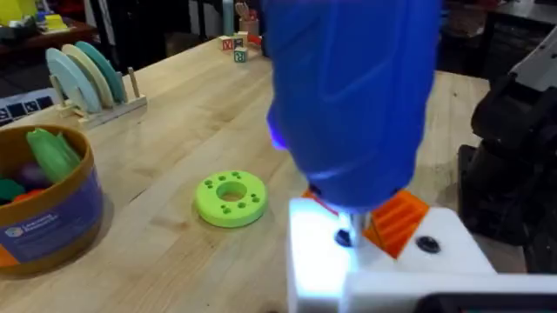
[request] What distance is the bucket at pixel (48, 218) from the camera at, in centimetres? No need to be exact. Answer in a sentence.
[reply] Looking through the camera, the bucket at pixel (48, 218) is about 28 centimetres away.
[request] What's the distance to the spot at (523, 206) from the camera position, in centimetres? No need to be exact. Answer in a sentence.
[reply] The range from the camera to the spot at (523, 206) is 38 centimetres.
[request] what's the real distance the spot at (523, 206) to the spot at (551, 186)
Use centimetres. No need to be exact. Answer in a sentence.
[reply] The direct distance between the spot at (523, 206) and the spot at (551, 186) works out to 4 centimetres.
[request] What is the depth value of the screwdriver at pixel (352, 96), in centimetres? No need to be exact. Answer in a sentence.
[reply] The camera sees the screwdriver at pixel (352, 96) at a depth of 8 centimetres.
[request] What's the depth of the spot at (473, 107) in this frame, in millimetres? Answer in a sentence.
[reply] From the lens, the spot at (473, 107) is about 678 millimetres away.
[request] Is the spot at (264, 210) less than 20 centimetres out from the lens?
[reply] no
